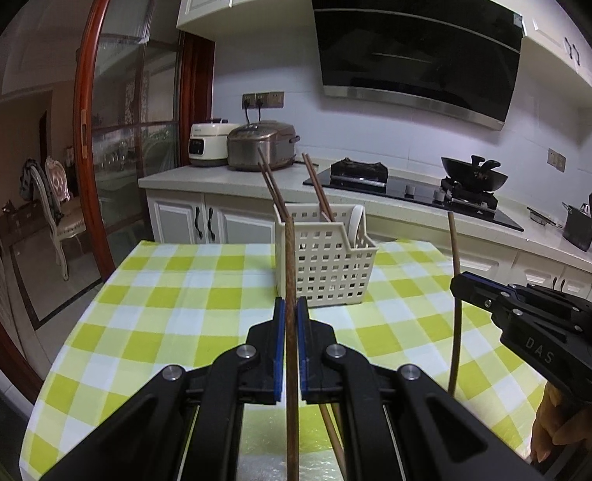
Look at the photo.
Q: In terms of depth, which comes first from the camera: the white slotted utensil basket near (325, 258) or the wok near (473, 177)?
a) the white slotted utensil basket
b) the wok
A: a)
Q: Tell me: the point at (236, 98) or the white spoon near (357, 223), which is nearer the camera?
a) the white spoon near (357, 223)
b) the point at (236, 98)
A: a)
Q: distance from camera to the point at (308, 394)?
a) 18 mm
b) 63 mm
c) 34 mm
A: b)
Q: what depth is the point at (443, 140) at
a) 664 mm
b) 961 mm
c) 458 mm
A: b)
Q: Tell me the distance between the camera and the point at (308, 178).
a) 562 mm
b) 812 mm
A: b)
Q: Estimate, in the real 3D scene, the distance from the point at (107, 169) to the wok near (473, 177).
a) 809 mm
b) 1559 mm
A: b)
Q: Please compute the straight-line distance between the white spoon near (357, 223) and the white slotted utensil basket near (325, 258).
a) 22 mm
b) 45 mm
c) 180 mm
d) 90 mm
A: d)
